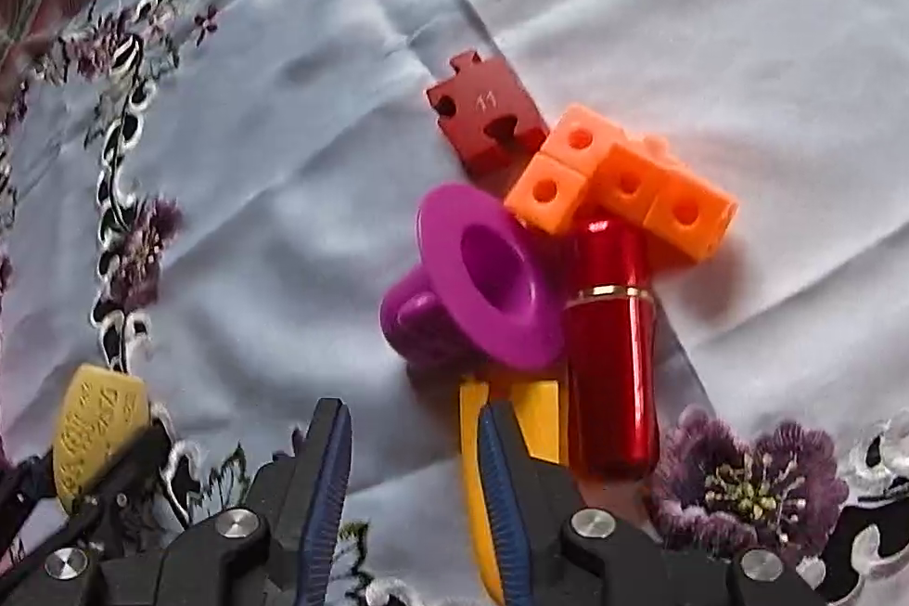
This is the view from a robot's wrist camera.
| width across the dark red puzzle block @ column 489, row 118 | 32 mm |
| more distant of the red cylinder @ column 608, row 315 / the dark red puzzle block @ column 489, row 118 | the dark red puzzle block |
